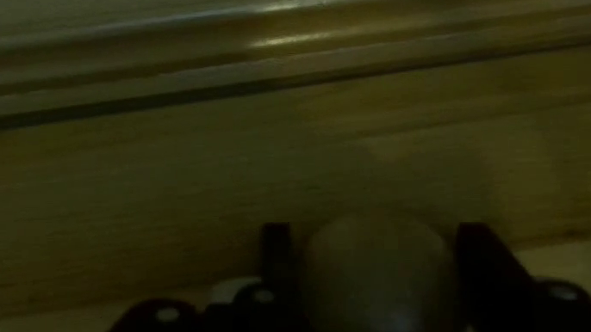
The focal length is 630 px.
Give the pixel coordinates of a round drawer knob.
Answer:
[385, 298]

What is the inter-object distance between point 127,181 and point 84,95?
3.3 centimetres

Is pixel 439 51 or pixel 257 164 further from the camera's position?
pixel 439 51

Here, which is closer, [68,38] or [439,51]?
[68,38]

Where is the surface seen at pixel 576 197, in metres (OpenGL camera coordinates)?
(0.083, -0.009, -0.191)

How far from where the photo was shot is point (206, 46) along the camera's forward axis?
0.642ft

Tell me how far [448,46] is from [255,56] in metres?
0.063

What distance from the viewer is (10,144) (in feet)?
0.606

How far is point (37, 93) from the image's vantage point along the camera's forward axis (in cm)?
18.9

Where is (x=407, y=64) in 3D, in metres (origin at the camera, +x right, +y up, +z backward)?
(0.036, 0.033, -0.208)

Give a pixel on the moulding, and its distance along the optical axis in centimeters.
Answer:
(140, 32), 19.1 centimeters

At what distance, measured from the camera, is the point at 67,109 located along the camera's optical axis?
192 mm

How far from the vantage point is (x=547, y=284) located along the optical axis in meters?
0.131

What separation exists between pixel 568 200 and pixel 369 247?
0.070m

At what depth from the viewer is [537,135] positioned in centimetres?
19.9

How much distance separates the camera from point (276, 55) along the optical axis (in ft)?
0.658

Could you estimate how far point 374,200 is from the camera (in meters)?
0.185

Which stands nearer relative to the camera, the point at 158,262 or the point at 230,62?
the point at 158,262

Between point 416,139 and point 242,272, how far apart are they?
6.7 centimetres
